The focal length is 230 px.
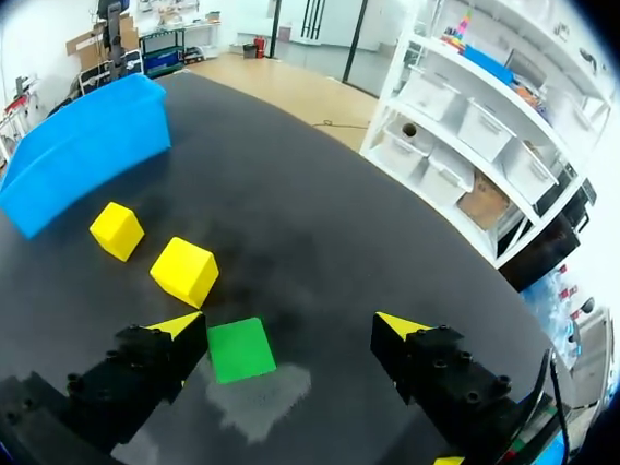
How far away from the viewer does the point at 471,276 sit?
19.2 centimetres

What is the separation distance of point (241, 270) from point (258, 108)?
0.256 m

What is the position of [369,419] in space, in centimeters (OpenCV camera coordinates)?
(4.0, 11.9, 10.7)

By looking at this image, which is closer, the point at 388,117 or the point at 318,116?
the point at 388,117

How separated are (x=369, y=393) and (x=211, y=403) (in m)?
0.098

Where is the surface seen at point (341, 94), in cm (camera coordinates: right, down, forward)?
(38.8, -164.1, 237.8)

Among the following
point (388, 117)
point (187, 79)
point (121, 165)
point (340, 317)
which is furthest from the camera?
point (388, 117)

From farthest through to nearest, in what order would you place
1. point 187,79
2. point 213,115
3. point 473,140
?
point 473,140, point 187,79, point 213,115

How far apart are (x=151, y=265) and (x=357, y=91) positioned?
3.185 meters

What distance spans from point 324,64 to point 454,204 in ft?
9.205

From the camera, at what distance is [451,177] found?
106.5 centimetres

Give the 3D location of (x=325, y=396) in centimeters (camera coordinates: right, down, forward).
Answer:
(1.1, 10.0, 11.5)

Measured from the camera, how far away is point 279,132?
10.47 inches

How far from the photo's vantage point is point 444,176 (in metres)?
1.090

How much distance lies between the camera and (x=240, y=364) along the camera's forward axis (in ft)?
0.315

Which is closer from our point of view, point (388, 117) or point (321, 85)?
point (388, 117)

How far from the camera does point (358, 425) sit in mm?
105

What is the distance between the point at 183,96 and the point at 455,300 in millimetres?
478

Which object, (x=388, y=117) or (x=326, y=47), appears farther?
(x=326, y=47)

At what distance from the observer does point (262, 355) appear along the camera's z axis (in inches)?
3.98

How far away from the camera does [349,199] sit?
21.7 centimetres

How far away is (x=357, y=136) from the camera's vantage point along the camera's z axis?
1.782 m

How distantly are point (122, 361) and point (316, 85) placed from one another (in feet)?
9.882
